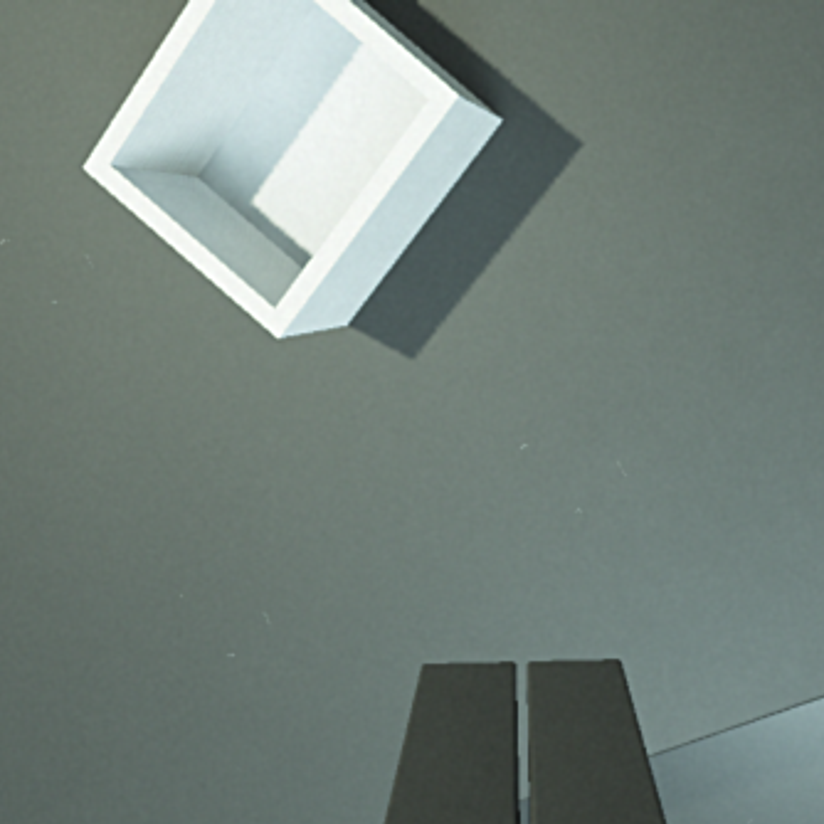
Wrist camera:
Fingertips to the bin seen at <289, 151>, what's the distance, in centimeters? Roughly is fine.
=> 36
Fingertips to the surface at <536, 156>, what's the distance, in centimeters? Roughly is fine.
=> 33
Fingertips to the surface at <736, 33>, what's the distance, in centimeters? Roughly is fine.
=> 34
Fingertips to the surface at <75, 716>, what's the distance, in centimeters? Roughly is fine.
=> 45
